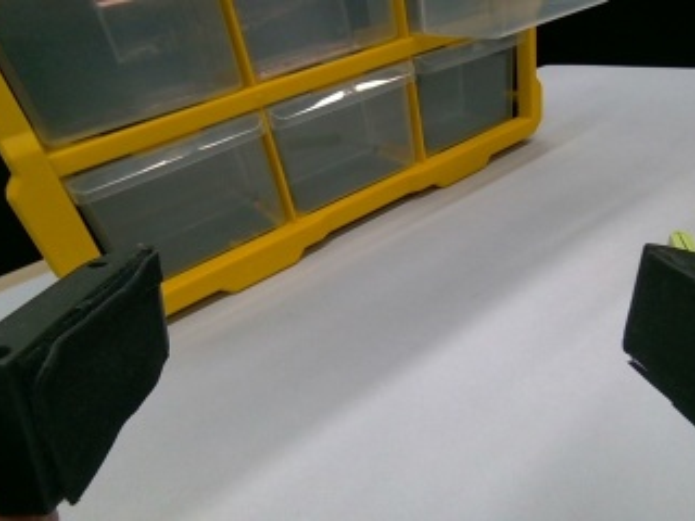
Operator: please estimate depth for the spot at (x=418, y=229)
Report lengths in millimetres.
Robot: Depth: 346 mm.
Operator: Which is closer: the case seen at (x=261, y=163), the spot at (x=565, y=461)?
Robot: Looks like the spot at (x=565, y=461).
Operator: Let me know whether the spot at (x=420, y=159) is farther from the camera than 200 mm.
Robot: yes
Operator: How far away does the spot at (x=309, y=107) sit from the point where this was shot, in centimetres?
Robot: Approximately 30.9 cm.
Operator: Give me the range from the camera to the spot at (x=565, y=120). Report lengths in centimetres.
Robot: 47.3 cm or so.
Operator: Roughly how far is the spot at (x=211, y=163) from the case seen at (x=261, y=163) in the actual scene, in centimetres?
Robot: Close to 3.3 cm.
